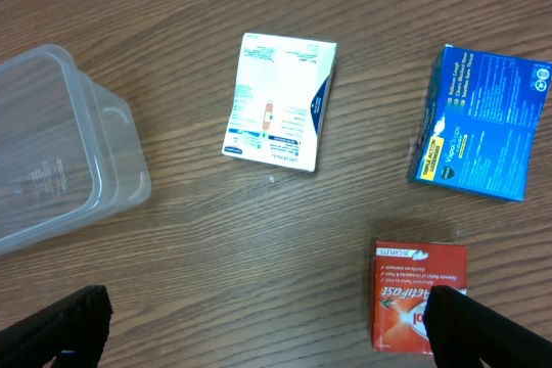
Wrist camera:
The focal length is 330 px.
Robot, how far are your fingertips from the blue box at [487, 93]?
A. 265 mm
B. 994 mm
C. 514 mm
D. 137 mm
A. 265 mm
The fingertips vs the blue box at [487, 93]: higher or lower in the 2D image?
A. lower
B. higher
A. lower
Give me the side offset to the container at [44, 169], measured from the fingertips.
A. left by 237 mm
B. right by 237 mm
A. left by 237 mm
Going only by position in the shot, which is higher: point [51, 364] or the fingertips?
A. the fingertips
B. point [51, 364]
A. the fingertips
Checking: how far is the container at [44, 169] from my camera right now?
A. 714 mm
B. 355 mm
B. 355 mm
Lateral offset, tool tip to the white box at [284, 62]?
Right by 17 mm.
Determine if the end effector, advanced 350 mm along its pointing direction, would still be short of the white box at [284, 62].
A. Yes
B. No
B. No
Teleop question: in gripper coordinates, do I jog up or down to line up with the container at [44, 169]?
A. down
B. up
A. down
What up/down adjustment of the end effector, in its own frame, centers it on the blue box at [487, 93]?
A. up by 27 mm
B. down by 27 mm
A. up by 27 mm
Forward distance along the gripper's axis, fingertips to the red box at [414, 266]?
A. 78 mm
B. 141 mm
B. 141 mm
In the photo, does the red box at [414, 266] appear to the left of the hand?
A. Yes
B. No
B. No
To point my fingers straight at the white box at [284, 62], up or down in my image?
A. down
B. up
B. up
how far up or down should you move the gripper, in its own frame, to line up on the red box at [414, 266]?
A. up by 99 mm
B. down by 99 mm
B. down by 99 mm
